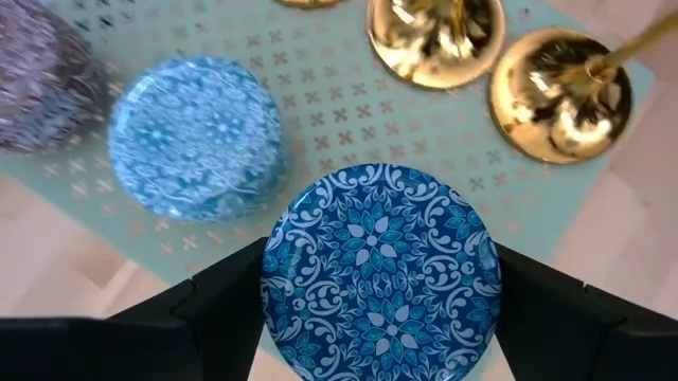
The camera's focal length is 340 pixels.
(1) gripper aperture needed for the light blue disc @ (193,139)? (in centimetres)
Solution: 6 centimetres or so.
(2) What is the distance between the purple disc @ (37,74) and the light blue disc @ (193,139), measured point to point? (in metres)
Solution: They're about 0.06 metres apart.
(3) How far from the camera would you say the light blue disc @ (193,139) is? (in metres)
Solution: I'd say 0.12 metres.
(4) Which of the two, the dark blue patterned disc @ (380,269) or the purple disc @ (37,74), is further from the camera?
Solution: My answer is the purple disc.
